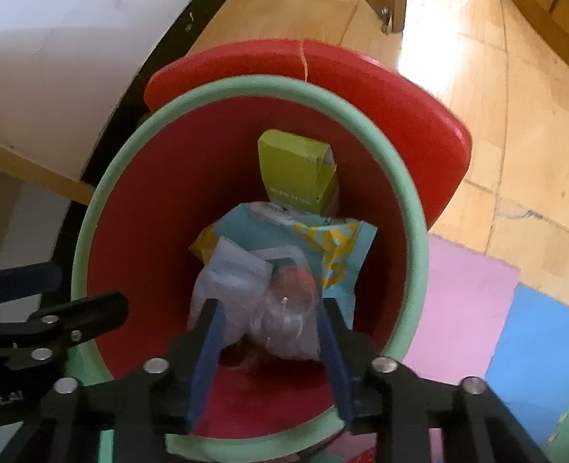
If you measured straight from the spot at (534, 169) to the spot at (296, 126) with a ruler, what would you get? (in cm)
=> 72.2
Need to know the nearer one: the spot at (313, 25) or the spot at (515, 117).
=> spot at (515, 117)
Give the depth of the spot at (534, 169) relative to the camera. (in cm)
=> 57.1
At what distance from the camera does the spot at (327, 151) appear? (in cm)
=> 20.5
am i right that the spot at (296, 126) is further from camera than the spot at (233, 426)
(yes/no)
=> Yes.
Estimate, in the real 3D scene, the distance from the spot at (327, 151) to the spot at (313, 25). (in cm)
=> 81.6
